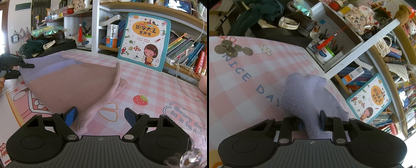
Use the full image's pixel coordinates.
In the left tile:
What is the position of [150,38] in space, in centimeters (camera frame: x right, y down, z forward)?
(24.7, -23.6, 38.7)

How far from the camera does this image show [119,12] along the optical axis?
1.809ft

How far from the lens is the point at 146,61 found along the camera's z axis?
419mm

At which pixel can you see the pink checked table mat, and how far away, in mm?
(148, 82), 291 mm

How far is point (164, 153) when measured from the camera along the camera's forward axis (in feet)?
0.12

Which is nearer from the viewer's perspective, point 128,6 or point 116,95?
point 116,95

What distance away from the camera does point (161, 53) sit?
0.37 m

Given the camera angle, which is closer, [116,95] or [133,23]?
[116,95]

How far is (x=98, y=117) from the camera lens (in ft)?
0.56

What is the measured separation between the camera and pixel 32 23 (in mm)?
1600

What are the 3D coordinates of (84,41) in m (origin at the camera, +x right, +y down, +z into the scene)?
(-0.125, -0.346, 0.691)

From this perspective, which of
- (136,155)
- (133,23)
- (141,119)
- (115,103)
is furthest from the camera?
(133,23)

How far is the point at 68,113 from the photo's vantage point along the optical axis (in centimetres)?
10.4

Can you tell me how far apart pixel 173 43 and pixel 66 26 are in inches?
34.65

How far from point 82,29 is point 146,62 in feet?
2.26

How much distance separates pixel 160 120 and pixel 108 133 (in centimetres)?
9.5

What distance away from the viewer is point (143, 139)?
5.1cm

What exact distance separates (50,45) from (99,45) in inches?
13.59
